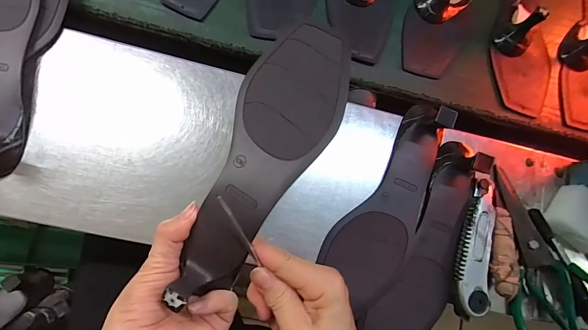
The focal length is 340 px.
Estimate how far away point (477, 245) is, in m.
0.366
